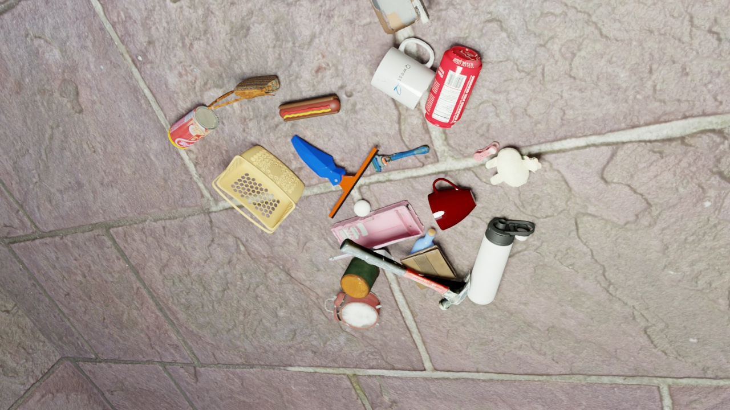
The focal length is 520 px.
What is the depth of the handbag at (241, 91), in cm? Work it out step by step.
Edges: (207, 105), (279, 88)
Real size: about 15.6 cm
Size in pixels = sqrt((279 - 207)^2 + (105 - 88)^2) = 74 px
Distance from the camera = focal length * real size / size in pixels = 520 * 15.6 / 74 = 109.6 cm
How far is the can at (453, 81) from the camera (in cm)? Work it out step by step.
Edges: (468, 47), (436, 125)
Real size: about 16.1 cm
Size in pixels = sqrt((468 - 436)^2 + (125 - 47)^2) = 84 px
Distance from the camera = focal length * real size / size in pixels = 520 * 16.1 / 84 = 99.7 cm
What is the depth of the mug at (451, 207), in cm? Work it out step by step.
Edges: (438, 178), (459, 222)
Real size: about 10.7 cm
Size in pixels = sqrt((459 - 438)^2 + (222 - 178)^2) = 49 px
Distance from the camera = focal length * real size / size in pixels = 520 * 10.7 / 49 = 113.6 cm
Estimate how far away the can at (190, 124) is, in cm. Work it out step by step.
Edges: (172, 143), (213, 112)
Real size: about 12.9 cm
Size in pixels = sqrt((213 - 172)^2 + (143 - 112)^2) = 51 px
Distance from the camera = focal length * real size / size in pixels = 520 * 12.9 / 51 = 131.5 cm
